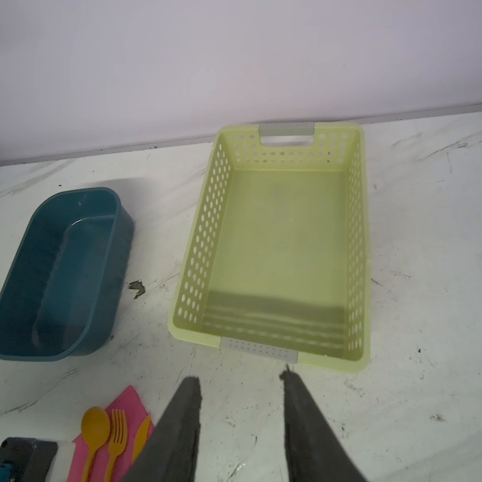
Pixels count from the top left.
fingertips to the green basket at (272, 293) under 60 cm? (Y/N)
Y.

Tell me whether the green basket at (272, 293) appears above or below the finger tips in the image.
Above.

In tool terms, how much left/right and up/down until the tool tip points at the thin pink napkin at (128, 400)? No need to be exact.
Left 14 cm, down 25 cm.

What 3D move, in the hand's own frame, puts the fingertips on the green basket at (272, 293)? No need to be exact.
Right 5 cm, down 15 cm, forward 24 cm.

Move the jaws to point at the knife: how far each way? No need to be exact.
Left 11 cm, down 26 cm.

